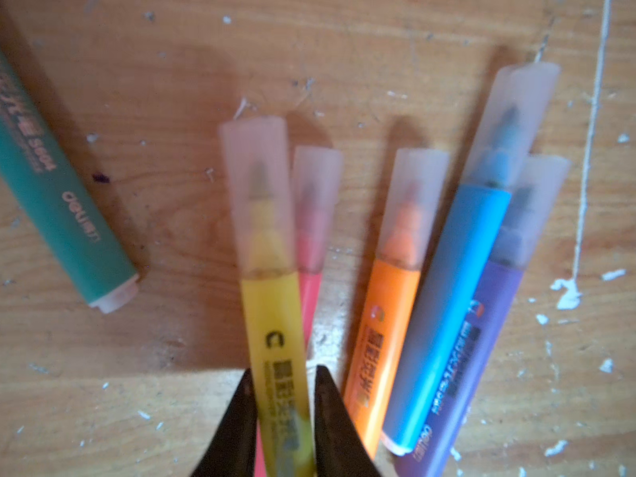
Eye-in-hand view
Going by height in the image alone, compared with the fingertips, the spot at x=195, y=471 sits lower.
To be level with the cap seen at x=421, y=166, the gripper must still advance 0.022 meters.
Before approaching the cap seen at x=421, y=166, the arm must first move 0.045 meters right and 0.066 meters up.
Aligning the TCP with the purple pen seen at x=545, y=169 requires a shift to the right.
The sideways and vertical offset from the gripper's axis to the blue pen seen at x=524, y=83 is 0.076 meters right and 0.088 meters up.
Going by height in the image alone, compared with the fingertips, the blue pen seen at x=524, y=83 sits higher.
